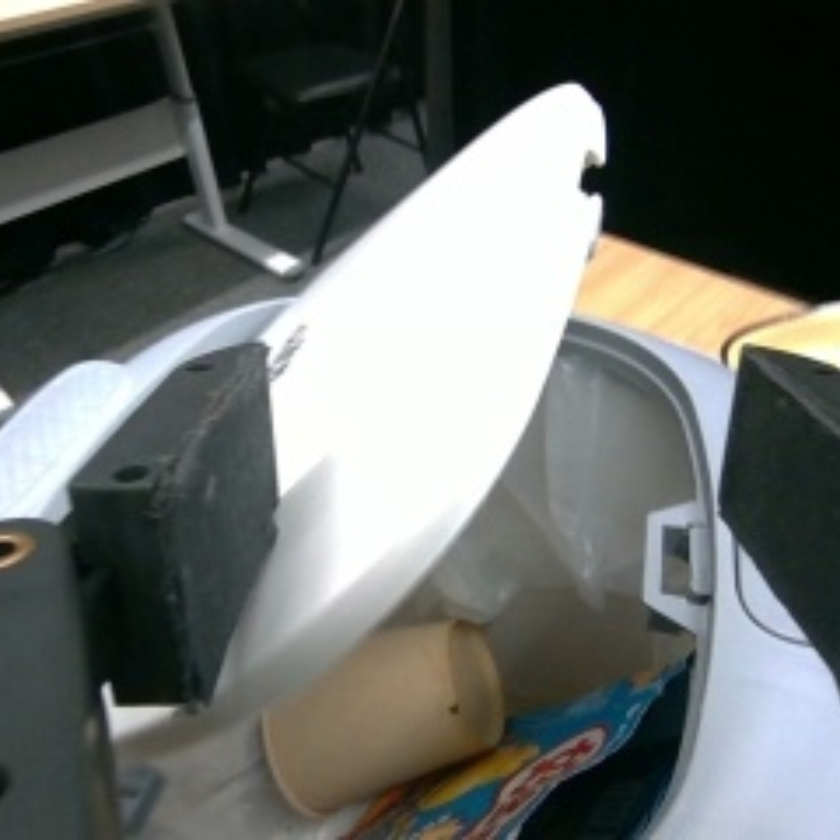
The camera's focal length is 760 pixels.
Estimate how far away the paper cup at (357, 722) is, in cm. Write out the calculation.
Actual span ≈ 9.7 cm
Opposite edges: (270, 758), (496, 665)
Span in pixels = √((496 - 270)² + (758 - 665)²) = 244 px
Distance = focal length · actual span / span in pixels = 760 · 9.7 / 244 = 30.2 cm
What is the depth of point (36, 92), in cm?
190.4
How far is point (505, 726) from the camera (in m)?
0.317
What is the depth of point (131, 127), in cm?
200.6
